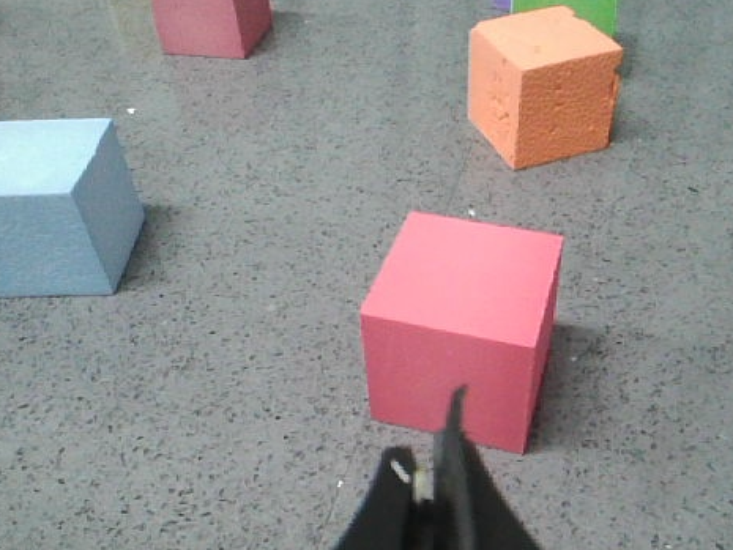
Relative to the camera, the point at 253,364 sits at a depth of 0.33 m.
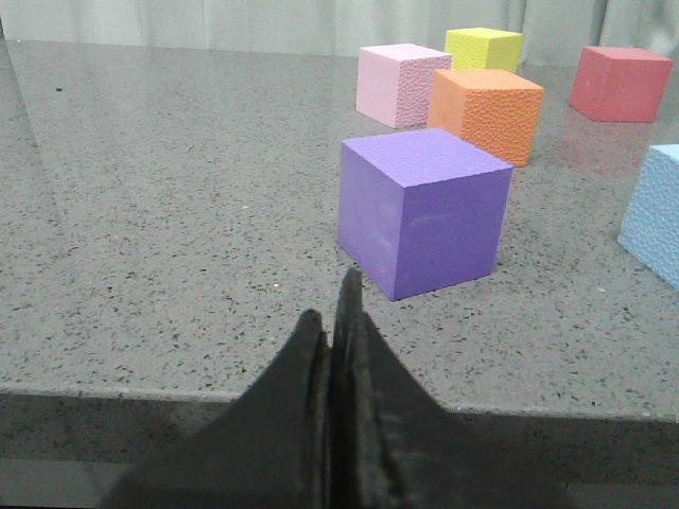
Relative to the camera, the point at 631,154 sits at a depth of 0.43 m.
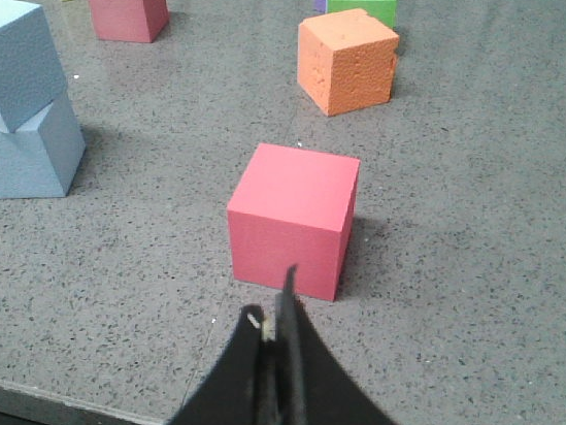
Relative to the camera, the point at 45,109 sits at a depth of 0.34 m.
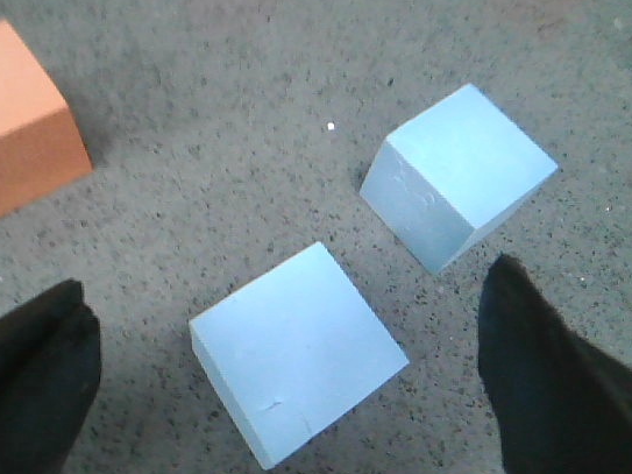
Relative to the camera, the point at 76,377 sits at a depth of 0.09 m.
